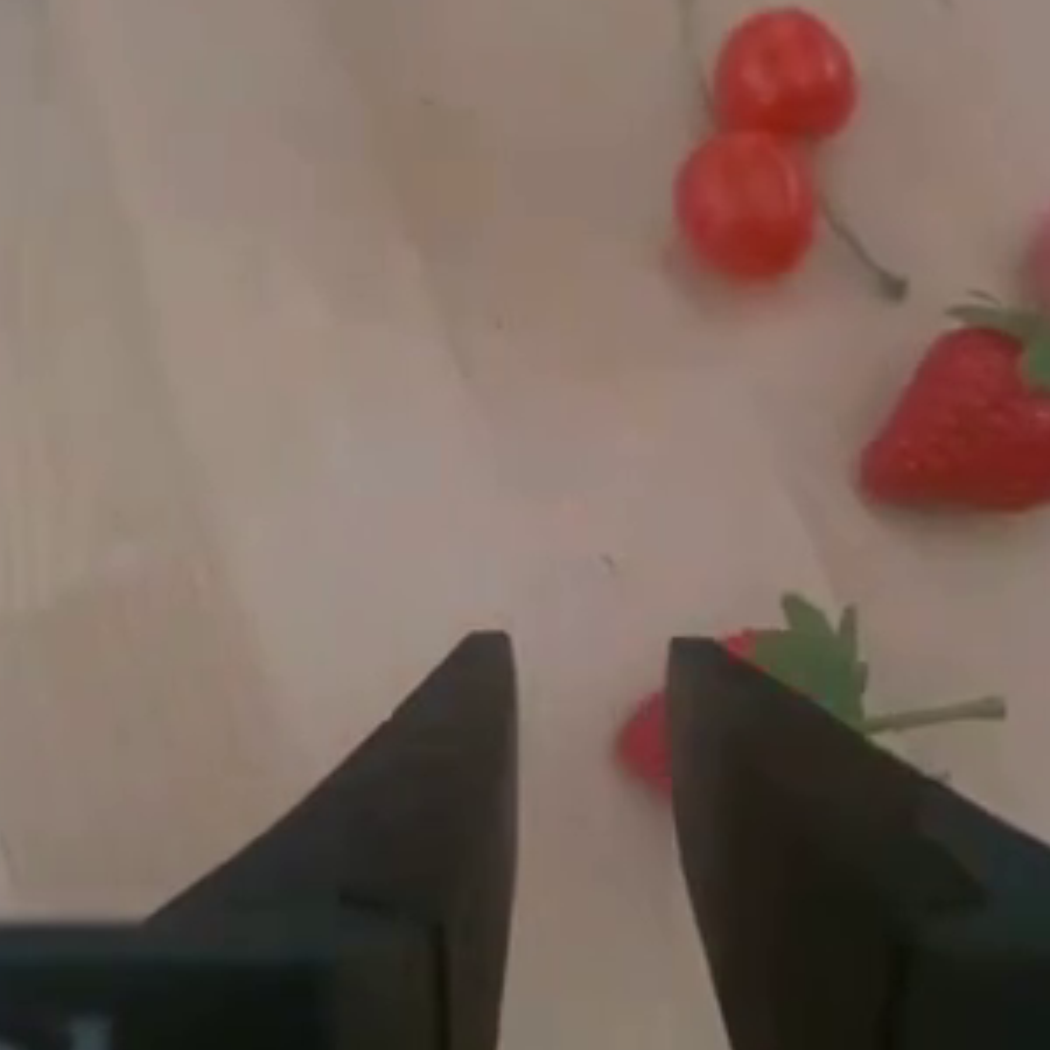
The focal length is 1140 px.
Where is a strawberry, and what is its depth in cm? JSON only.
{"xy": [988, 439], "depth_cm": 17.8}
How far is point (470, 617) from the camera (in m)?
0.191
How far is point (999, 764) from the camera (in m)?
0.187
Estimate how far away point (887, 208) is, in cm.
21.1
